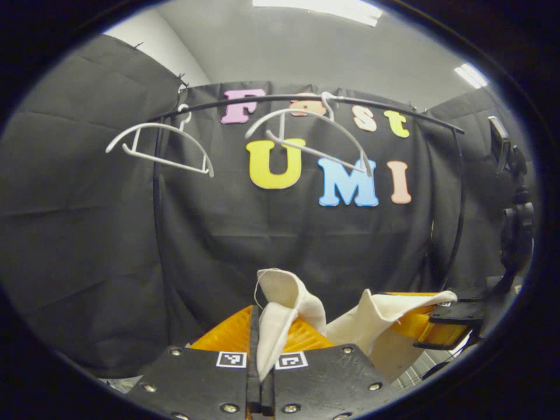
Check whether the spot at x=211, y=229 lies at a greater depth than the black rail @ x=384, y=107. Yep.
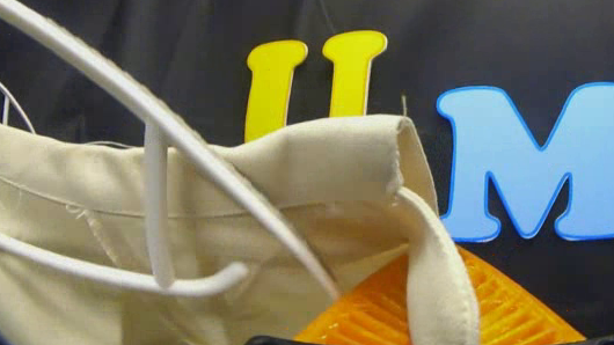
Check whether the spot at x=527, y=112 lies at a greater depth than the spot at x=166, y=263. Yep.
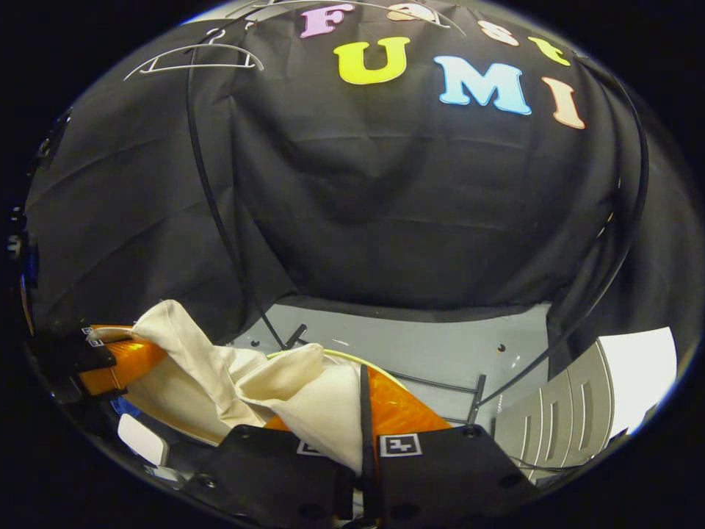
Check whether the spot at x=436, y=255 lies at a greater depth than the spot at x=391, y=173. Yep.
